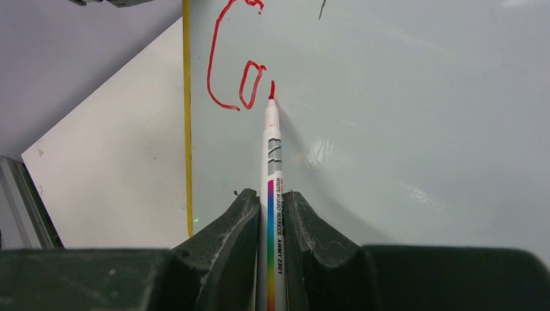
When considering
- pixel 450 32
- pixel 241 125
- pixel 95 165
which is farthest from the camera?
pixel 95 165

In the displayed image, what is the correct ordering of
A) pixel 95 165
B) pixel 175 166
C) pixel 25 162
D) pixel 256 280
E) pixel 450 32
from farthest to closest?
1. pixel 25 162
2. pixel 95 165
3. pixel 175 166
4. pixel 450 32
5. pixel 256 280

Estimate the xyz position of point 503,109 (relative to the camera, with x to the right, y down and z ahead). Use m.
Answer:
(0.092, -0.018, 0.121)

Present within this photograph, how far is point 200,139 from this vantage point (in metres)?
0.235

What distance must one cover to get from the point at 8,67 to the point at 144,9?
20.3 cm

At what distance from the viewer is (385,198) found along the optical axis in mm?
164

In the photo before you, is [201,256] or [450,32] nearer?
[201,256]

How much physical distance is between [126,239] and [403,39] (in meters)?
0.341

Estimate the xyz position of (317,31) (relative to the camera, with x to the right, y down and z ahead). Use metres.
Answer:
(0.021, -0.063, 0.155)

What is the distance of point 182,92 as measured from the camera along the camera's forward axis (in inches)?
16.83

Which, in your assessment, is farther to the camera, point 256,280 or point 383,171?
point 383,171

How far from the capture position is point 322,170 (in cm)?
18.1

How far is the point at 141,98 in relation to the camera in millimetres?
446

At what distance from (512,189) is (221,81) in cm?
16.8

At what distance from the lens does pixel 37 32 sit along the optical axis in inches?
16.36

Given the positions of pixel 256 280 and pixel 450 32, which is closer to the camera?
pixel 256 280

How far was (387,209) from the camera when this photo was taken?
0.543ft

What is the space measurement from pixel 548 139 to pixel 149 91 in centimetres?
44.6

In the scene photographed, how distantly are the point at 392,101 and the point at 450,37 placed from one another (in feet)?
0.114

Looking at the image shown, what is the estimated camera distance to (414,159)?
0.148 metres

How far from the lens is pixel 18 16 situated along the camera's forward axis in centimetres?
39.4

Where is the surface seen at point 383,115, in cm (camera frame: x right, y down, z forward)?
(5.3, -1.9, 15.0)

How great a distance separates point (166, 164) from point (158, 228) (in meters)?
0.080
